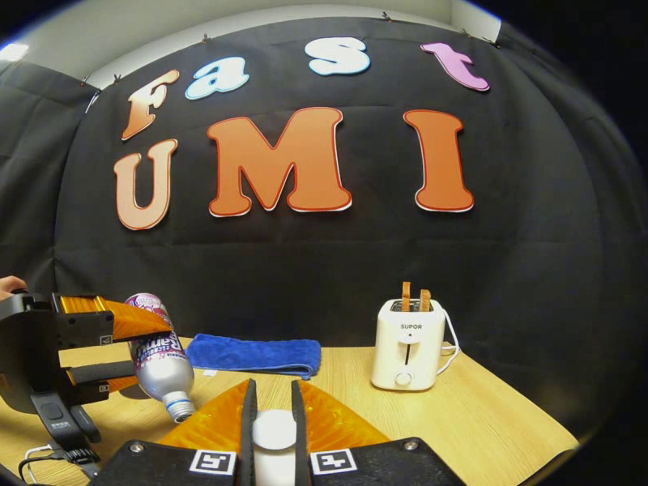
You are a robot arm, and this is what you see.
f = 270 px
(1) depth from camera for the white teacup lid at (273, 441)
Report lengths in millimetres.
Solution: 75
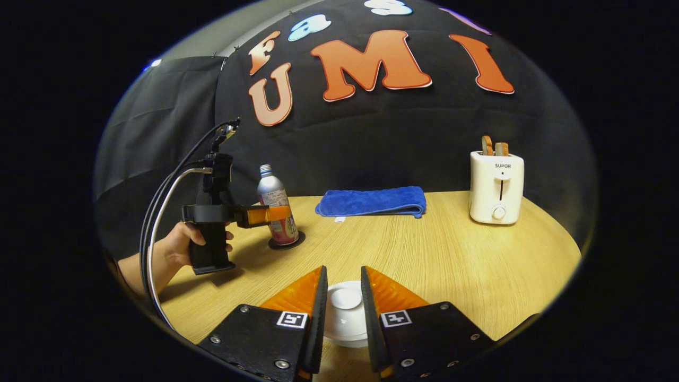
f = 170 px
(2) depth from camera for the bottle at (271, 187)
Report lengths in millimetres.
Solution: 293
